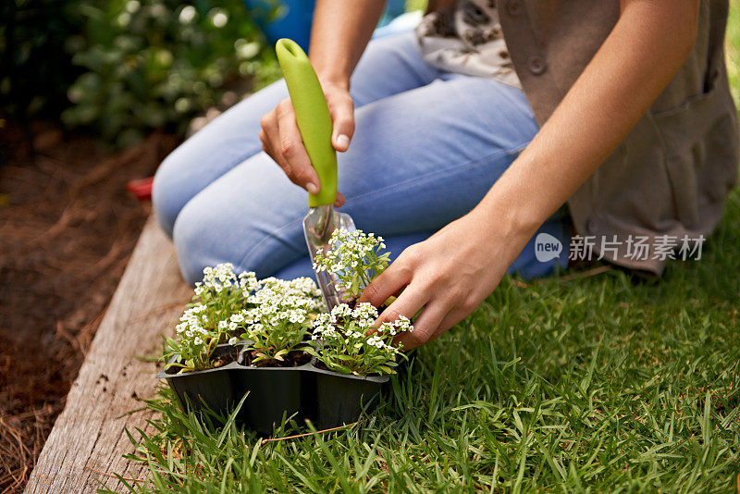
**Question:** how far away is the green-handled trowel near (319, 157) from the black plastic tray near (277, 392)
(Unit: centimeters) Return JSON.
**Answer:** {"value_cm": 20.9}

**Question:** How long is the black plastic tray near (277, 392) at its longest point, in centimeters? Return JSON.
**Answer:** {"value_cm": 19.2}

